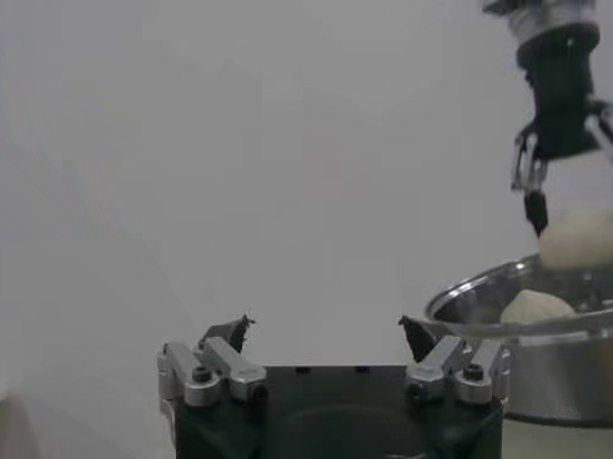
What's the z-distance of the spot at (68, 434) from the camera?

0.681 m

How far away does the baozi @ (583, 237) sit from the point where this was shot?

0.331 m

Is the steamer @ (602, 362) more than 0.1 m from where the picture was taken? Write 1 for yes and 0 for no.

1

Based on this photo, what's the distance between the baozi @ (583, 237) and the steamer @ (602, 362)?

0.116 m

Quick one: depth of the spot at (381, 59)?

0.708 m

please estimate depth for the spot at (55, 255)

0.678 m

